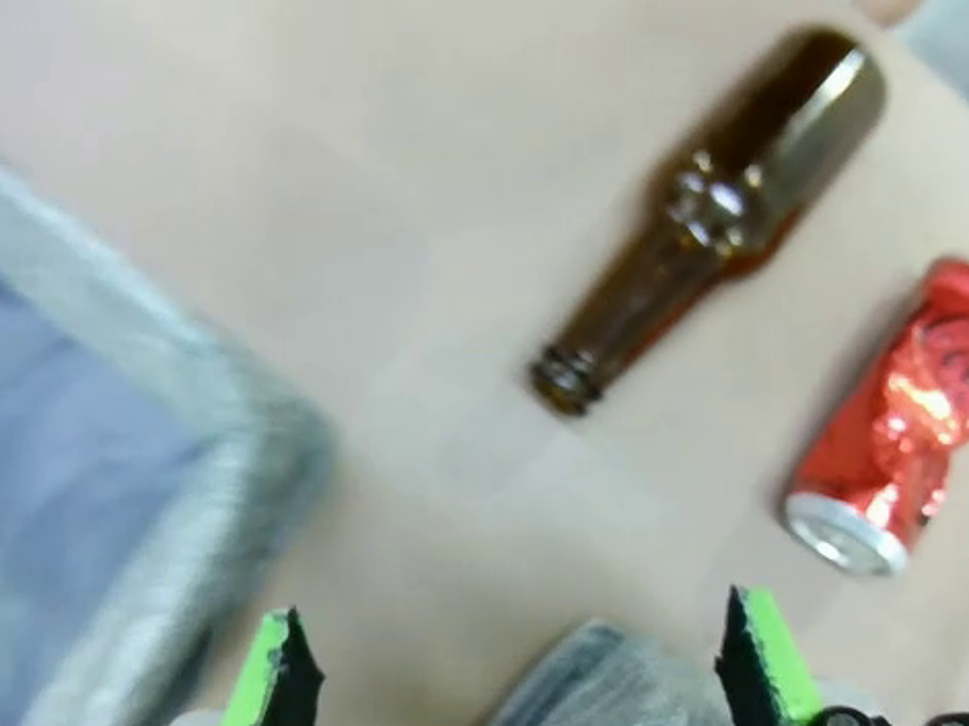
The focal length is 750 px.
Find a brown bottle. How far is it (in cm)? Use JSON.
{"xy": [708, 210], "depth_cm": 24.4}
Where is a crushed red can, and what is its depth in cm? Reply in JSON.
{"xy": [906, 420], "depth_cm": 24.3}
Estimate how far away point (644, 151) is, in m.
0.288
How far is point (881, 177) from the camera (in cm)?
30.0
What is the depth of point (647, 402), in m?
0.279
